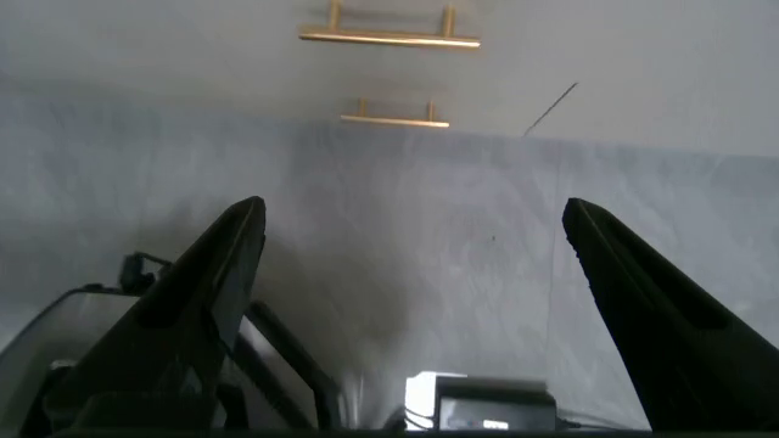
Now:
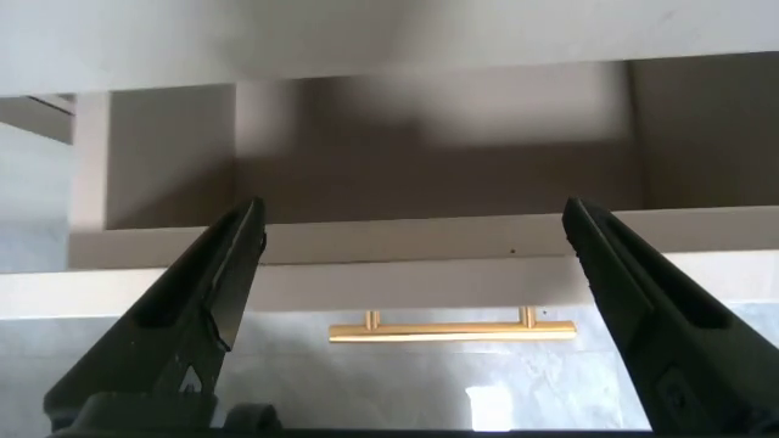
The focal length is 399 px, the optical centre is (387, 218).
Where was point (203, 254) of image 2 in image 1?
on the gripper
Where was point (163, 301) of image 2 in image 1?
on the gripper
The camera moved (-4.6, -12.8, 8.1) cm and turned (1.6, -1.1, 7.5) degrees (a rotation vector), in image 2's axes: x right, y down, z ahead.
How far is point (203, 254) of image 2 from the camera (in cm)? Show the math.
Same point in image 1: it moves with the camera, so can't triangulate
Depth ~ 10.3 cm
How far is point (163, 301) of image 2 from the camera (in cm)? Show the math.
Same point in image 1: it moves with the camera, so can't triangulate
Depth ~ 9.1 cm
